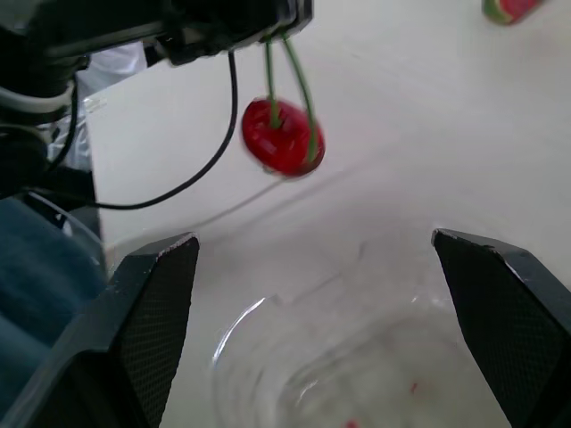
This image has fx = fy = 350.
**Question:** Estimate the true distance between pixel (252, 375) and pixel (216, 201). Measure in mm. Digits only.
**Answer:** 177

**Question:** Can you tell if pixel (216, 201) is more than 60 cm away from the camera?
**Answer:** no

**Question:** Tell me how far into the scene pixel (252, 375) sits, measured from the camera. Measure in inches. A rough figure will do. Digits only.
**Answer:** 9

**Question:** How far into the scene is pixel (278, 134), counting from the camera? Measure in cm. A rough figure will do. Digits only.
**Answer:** 13

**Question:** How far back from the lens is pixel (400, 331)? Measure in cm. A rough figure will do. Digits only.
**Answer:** 22

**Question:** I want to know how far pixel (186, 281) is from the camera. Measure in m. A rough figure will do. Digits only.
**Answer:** 0.09

